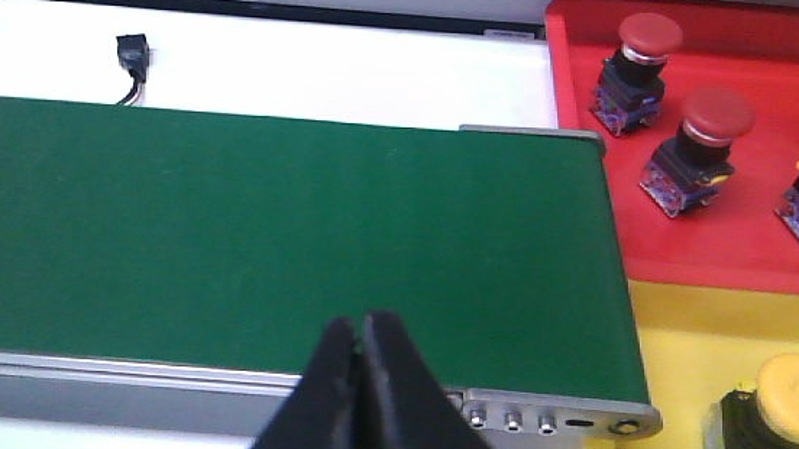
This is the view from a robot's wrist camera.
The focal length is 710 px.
Q: how far do I still have to push forward to be even with the red button cap @ (653, 34)
(A) 22.3 inches
(B) 37.4 inches
(C) 13.3 inches
A: C
Q: Please say if the red button cap @ (653, 34) is on the left or right of the tool.
(A) right
(B) left
A: A
Q: How far ahead of the fingertips, along the gripper's axis, is the dark red mushroom-head push button @ (630, 87)?
(A) 13.7 inches
(B) 8.7 inches
(C) 21.6 inches
A: A
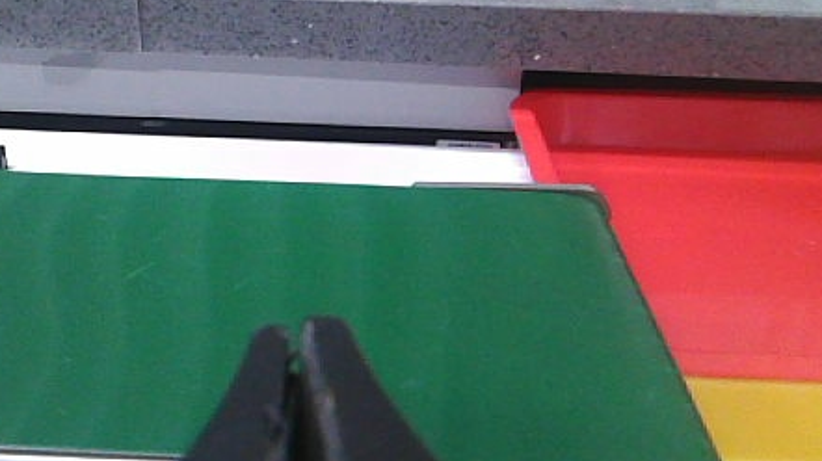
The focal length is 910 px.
Q: how far do I still have to push forward to be even with the yellow tray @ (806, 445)
(A) 7.0 inches
(B) 13.1 inches
(C) 2.0 inches
(D) 3.7 inches
A: A
Q: Please say if the yellow tray is on the left or right of the tool.
(A) left
(B) right
A: B
